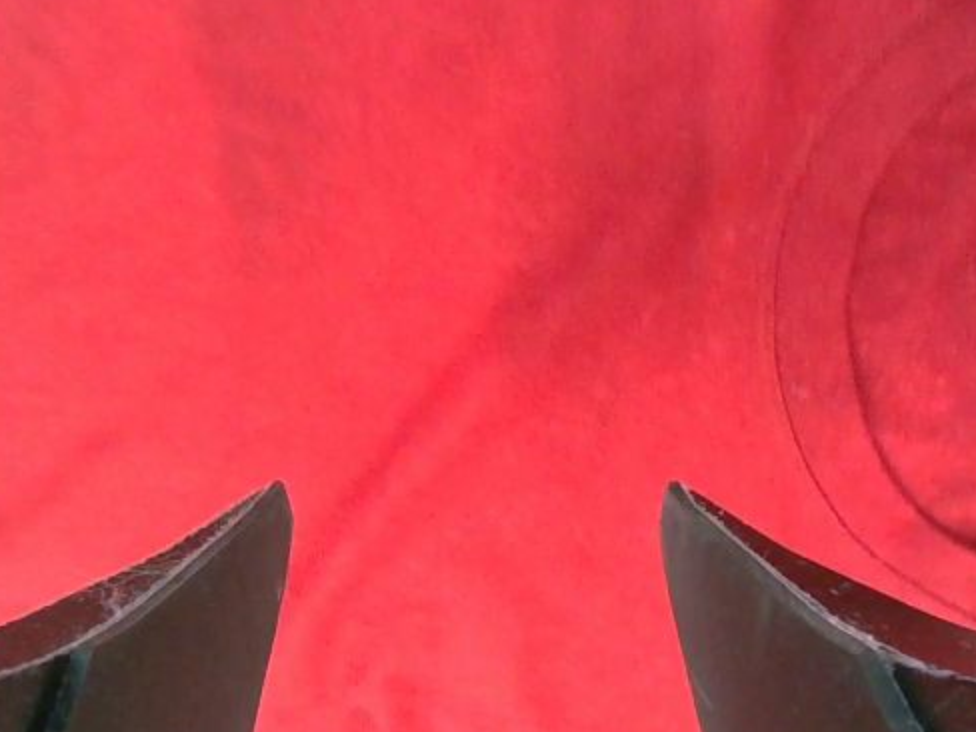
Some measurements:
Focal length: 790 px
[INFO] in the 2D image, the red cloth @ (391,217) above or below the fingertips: above
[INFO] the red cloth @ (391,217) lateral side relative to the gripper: left
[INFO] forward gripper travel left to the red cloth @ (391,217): 10.6 cm
